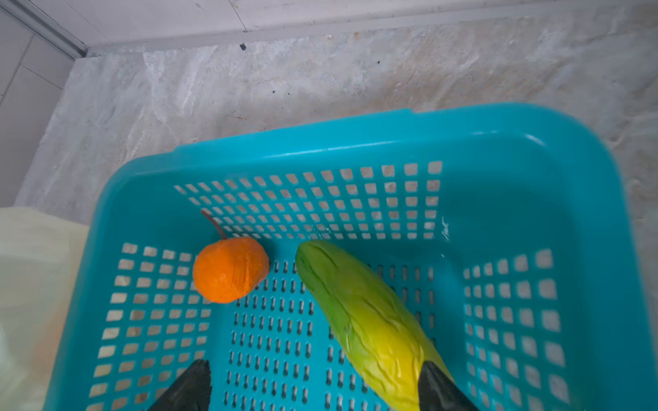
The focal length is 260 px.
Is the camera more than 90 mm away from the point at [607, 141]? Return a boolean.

true

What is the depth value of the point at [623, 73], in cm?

19.6 cm

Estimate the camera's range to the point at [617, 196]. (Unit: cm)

8.7 cm

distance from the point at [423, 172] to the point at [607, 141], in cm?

15.2 cm

